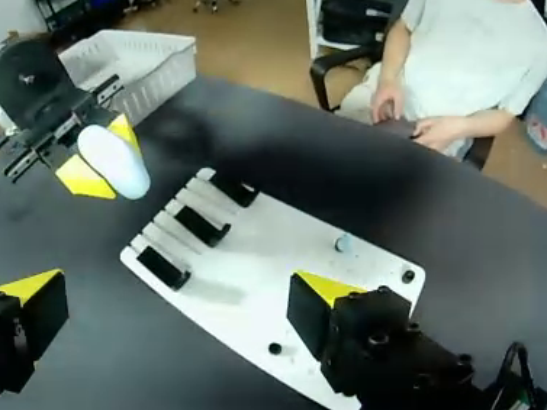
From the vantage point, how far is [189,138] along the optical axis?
17.26 inches

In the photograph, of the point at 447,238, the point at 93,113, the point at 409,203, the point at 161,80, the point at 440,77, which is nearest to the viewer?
the point at 93,113

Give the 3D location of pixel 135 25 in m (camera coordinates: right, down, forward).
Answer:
(-1.475, -2.067, 2.810)

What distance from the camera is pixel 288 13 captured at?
256.6 cm

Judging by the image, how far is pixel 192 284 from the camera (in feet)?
0.978

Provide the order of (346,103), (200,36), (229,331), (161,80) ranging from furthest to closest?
(200,36) → (346,103) → (161,80) → (229,331)

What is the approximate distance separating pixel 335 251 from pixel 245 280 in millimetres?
96

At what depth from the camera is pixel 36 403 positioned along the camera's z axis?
207mm

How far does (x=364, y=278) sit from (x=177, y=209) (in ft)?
0.740

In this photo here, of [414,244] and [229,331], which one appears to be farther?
[414,244]

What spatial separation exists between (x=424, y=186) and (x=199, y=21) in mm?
3041

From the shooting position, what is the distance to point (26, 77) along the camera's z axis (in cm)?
17.1

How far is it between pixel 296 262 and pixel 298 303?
7.91 inches

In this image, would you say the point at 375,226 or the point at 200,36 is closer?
the point at 375,226

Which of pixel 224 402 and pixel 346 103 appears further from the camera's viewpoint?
pixel 346 103

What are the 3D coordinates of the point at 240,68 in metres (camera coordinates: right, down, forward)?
(-0.201, -0.948, 1.995)

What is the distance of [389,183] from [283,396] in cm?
26.7

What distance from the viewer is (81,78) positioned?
58.6 cm

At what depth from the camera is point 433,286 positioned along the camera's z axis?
291 millimetres

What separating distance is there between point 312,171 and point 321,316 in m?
0.307

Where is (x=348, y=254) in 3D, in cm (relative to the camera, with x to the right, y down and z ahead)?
(8.0, 5.1, 31.3)

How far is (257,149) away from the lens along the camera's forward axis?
1.364 feet

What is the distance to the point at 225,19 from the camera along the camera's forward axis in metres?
2.585
